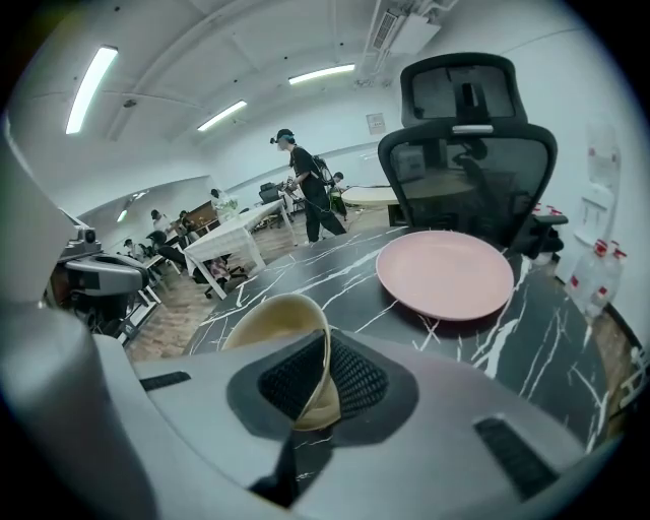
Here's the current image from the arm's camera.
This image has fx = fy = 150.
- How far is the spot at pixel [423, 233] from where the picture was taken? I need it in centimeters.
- Approximately 33.3 cm.
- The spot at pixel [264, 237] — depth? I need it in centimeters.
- Roughly 355.7 cm.
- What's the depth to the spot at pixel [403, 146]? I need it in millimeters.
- Roughly 338 mm from the viewpoint.
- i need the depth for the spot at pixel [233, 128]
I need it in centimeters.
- 322.1 cm from the camera.
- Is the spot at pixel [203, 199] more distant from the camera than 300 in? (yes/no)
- No.
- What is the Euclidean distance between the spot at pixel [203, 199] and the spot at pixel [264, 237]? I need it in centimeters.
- Close to 316.6 cm.
